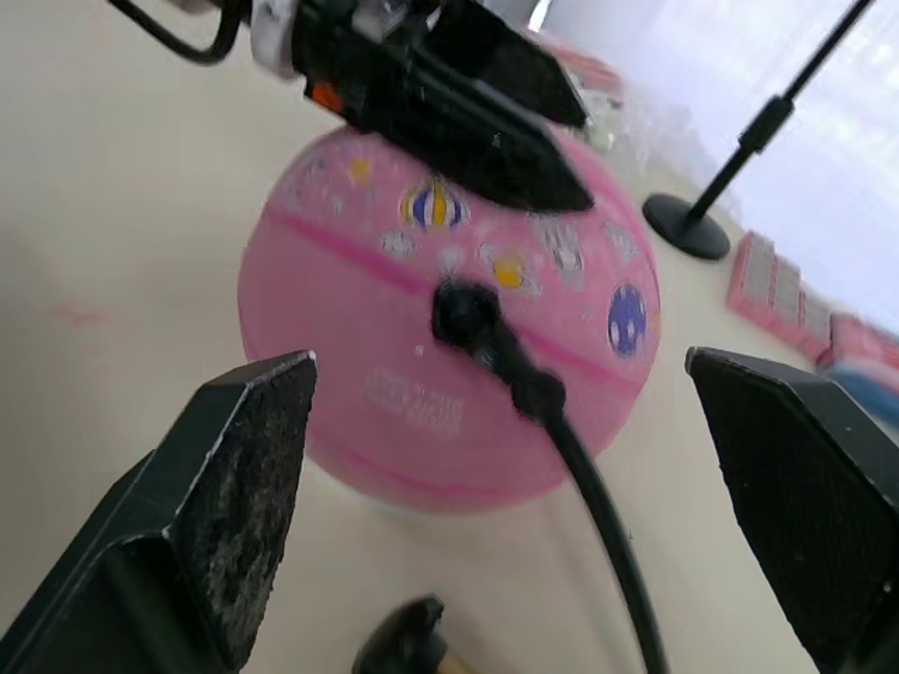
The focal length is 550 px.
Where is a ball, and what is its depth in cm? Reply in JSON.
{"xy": [360, 232], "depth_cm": 19.0}
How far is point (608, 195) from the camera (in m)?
0.220
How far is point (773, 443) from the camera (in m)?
0.075
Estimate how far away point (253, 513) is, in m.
0.072
